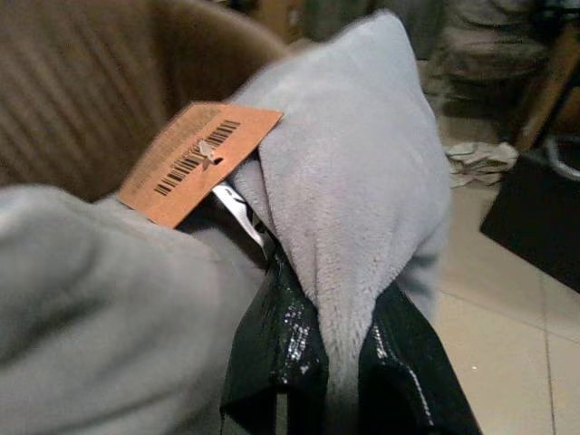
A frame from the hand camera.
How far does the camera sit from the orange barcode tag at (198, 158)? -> Maybe 5.0 inches.
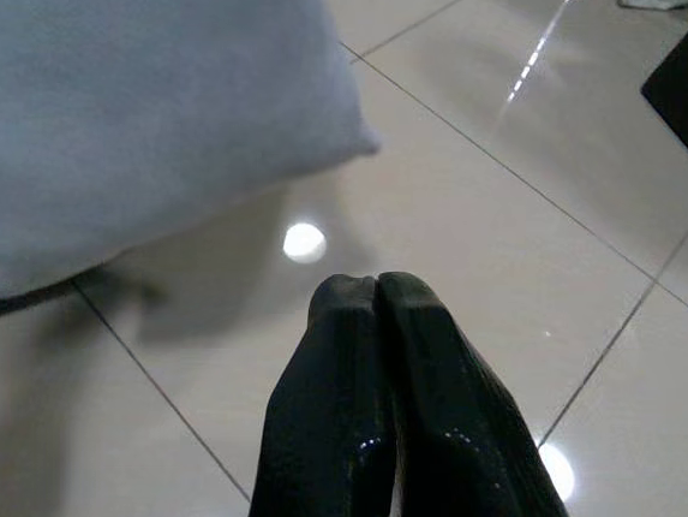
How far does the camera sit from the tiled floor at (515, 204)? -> Maybe 28.6 inches.
